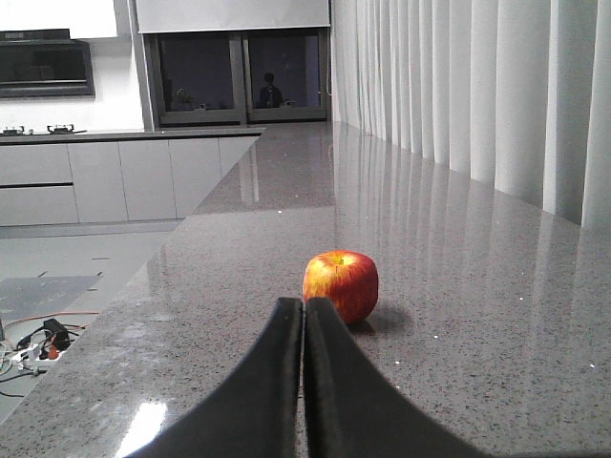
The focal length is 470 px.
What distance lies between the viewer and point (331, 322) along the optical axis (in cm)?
10.7

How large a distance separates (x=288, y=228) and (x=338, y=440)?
0.73 metres

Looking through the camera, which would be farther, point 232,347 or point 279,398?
point 232,347

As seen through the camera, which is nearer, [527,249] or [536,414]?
[536,414]

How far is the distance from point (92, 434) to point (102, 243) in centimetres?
372.0

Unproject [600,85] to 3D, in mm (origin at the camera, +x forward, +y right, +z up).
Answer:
(701, 437, 190)

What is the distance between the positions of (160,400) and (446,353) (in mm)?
228

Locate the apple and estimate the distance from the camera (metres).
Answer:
[342, 283], 0.416 metres

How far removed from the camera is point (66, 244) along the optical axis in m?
3.75

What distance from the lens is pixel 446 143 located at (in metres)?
1.40

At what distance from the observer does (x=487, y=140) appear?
3.612ft

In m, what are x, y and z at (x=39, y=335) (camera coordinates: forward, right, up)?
(2.278, -1.269, -0.585)

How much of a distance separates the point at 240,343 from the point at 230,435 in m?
0.37

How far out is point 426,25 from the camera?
149.4 centimetres

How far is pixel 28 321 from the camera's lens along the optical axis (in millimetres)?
2460

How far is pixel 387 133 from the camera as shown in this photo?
220.3cm

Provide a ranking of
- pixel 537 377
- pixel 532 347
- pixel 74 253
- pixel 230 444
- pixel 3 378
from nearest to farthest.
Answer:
pixel 230 444
pixel 537 377
pixel 532 347
pixel 3 378
pixel 74 253

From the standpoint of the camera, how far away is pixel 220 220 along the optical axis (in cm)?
87.7

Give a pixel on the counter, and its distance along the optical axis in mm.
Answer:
[478, 334], 421 mm
